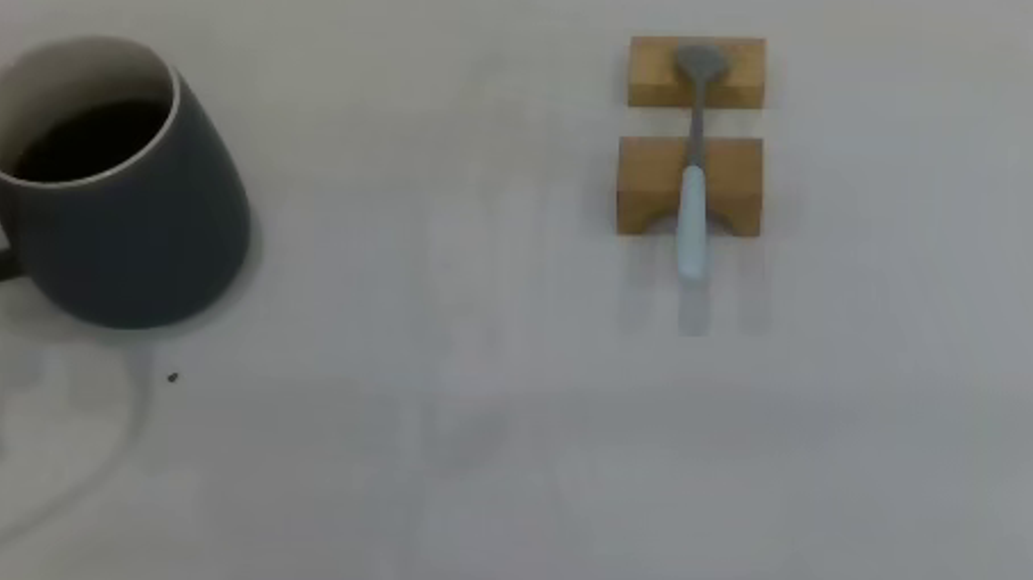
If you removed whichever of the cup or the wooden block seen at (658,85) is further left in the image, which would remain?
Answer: the wooden block
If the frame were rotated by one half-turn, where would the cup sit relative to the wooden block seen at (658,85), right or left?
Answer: right
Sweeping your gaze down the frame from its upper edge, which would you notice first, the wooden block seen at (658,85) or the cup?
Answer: the wooden block
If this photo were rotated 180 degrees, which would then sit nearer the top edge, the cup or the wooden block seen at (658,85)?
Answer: the cup
